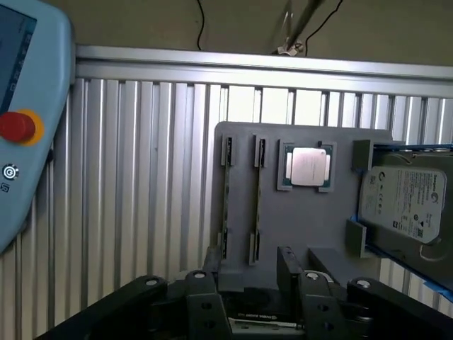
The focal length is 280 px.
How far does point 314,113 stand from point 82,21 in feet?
3.865

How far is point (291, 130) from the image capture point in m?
0.321

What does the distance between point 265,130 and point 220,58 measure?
0.321 ft

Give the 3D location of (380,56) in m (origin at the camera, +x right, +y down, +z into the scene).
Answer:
(0.640, -0.481, 1.141)

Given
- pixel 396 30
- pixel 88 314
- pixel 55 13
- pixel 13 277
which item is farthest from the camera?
pixel 396 30

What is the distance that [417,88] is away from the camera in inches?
12.93

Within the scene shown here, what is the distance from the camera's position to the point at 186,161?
1.089 ft

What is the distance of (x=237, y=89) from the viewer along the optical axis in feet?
1.064

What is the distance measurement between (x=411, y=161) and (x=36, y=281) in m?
0.427

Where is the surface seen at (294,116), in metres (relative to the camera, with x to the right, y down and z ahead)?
(0.080, -0.067, 0.328)

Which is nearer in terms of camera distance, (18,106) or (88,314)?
(88,314)

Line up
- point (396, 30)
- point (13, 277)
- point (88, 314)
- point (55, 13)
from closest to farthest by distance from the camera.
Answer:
point (88, 314), point (55, 13), point (13, 277), point (396, 30)

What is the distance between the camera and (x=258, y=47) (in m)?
1.124

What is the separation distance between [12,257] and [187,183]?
0.230 metres

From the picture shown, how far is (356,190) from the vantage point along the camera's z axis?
0.326 meters

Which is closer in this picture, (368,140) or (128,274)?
(368,140)

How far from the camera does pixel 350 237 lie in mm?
317

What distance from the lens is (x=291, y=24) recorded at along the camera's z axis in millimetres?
1121

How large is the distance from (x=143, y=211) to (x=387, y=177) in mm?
266

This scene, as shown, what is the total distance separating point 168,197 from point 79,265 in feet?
0.450

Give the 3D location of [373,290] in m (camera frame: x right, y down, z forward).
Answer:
(0.051, 0.041, 0.095)

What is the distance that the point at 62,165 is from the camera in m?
0.327

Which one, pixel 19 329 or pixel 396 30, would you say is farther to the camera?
pixel 396 30
